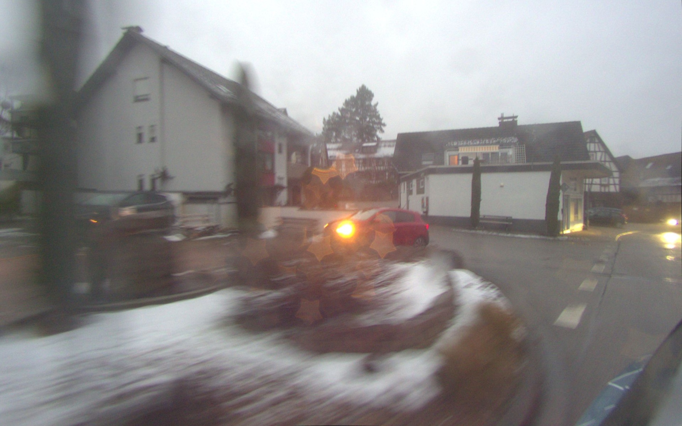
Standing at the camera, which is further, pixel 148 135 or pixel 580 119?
pixel 580 119

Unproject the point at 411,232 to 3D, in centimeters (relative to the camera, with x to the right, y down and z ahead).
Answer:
(251, 76, 1177)

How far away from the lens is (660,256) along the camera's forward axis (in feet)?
39.3

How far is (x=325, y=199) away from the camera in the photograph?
2064 cm

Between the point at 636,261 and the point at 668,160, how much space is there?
164 ft

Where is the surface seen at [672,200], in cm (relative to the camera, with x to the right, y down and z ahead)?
(4125, -101, 4327)

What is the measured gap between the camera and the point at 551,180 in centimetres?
2250

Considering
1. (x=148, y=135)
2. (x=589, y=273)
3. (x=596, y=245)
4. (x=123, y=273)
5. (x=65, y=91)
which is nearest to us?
(x=65, y=91)

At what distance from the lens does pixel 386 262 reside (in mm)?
8047

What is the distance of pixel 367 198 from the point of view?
53.4m

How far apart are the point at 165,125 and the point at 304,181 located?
924cm

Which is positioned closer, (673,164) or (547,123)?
(547,123)

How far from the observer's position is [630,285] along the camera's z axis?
287 inches

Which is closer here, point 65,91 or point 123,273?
point 65,91

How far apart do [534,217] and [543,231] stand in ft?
8.31

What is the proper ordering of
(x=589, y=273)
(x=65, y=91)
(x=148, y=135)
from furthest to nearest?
(x=148, y=135)
(x=589, y=273)
(x=65, y=91)

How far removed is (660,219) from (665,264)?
4303 cm

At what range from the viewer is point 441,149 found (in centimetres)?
3672

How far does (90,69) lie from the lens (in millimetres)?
2015

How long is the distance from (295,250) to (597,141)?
1996 inches

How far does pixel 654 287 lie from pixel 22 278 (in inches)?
400

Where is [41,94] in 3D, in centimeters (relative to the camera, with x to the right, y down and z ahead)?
(-300, -112, 359)

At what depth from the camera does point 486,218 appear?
23.5 m
